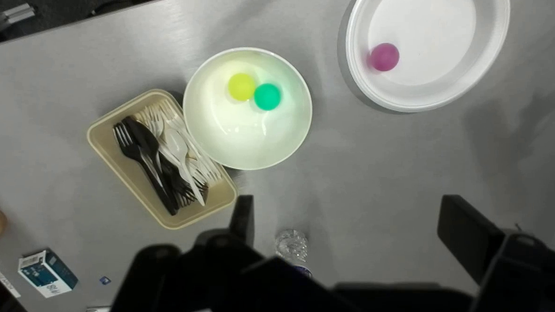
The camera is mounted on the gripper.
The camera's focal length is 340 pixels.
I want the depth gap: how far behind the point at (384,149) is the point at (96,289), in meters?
Just about 0.127 m.
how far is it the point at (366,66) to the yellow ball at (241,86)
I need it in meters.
It comes to 0.187 m.
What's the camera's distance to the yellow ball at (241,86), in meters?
That's 0.496 m.
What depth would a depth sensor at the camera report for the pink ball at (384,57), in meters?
Approximately 0.488 m.
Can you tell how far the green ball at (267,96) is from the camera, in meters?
Looks like 0.500 m.
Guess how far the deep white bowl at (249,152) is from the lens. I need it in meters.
That's 0.536 m.
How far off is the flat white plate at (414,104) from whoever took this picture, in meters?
Close to 0.537 m.
